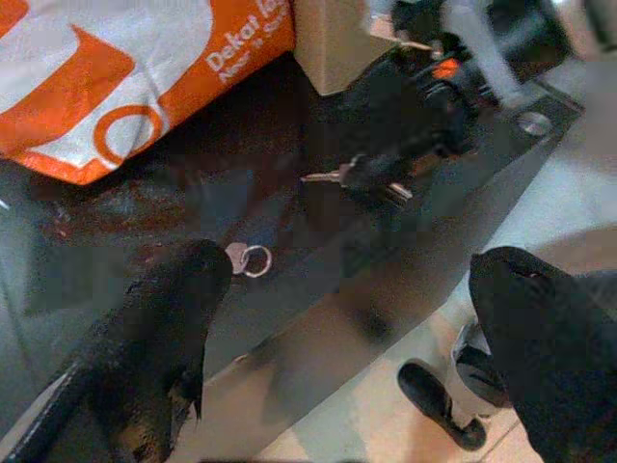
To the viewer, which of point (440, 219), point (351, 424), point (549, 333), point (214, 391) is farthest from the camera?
point (351, 424)

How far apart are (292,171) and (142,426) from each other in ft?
0.91

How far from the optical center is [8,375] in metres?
0.27

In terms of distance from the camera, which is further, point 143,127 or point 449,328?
point 449,328

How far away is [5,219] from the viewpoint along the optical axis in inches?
12.77

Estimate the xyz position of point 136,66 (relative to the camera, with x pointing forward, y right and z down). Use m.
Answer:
(0.279, -0.127, -0.120)

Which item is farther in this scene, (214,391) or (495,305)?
(214,391)

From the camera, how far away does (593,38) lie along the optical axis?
166 mm

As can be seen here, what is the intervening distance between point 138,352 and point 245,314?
217 millimetres

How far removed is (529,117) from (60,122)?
0.40m

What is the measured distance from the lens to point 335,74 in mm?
357

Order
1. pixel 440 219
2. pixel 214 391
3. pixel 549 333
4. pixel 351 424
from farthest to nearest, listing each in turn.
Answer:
pixel 351 424 → pixel 440 219 → pixel 214 391 → pixel 549 333

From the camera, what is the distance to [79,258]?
0.997 ft

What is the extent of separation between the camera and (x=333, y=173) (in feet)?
1.06

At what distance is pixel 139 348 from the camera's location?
0.06 m

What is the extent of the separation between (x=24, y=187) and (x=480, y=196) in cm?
39.8

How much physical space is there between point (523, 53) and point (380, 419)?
0.67 metres

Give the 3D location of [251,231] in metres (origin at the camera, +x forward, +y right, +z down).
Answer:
(0.303, -0.048, 0.000)

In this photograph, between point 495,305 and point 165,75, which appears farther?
point 165,75

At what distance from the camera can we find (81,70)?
26.0 centimetres

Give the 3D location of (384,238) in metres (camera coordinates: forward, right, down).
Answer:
(0.298, 0.054, 0.005)

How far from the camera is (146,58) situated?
28.0cm

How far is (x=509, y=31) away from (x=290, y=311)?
0.20 meters
